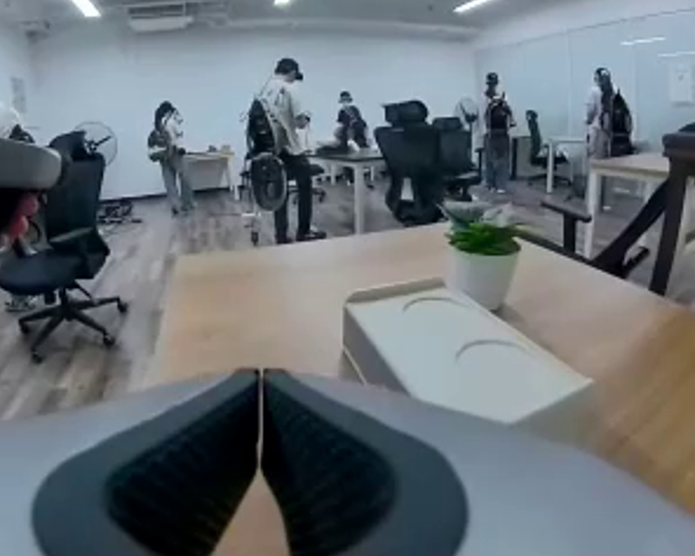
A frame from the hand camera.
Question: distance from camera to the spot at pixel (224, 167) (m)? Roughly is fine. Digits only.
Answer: 5.0

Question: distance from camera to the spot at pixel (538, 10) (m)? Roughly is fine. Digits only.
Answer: 4.6

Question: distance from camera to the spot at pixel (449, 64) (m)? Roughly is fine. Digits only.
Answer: 5.7

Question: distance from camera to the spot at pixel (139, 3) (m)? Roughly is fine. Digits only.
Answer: 3.3

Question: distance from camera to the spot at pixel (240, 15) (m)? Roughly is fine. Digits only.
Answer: 4.2

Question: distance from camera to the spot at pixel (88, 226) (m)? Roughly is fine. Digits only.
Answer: 1.6

